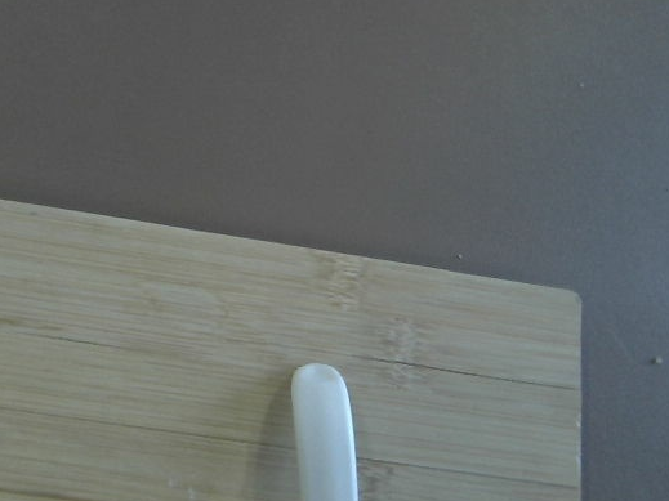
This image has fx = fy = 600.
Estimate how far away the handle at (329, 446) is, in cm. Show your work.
Physical size ≈ 1.6 cm
Opposite edges: (298, 449), (353, 444)
Apparent size = √((353 - 298)² + (449 - 444)²) = 55 px
Depth = focal length · physical size / apparent size = 600 · 1.6 / 55 = 17.5 cm
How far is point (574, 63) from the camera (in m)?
0.250
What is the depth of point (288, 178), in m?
0.222
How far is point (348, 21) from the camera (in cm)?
24.3
